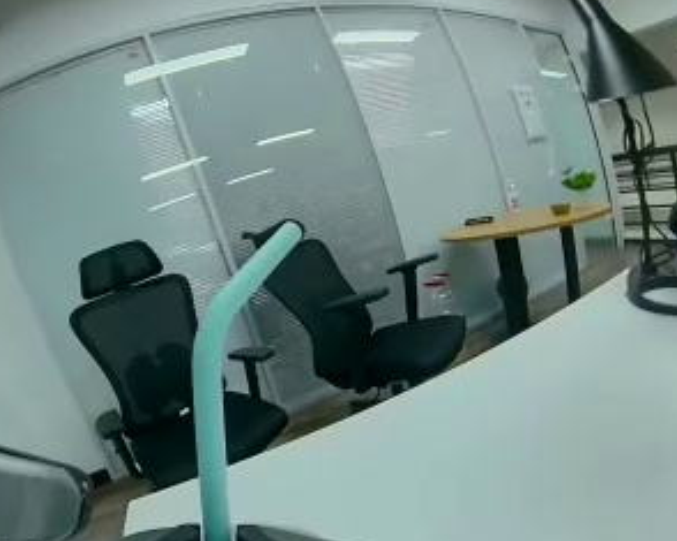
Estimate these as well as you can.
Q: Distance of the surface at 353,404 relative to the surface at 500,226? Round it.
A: ~1.2 m
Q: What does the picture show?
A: A tilted view of an office with a white desk, a bent teal tube held up close, two black mesh chairs, a black lamp and a small wooden table by a glass partition.
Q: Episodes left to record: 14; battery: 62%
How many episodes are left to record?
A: 14 episodes
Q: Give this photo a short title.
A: Office with two black chairs
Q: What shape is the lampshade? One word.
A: Cone
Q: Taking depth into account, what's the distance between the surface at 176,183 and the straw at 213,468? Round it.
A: ~1.9 m
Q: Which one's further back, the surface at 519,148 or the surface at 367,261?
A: The surface at 519,148
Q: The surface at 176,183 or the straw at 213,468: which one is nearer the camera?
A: The straw at 213,468
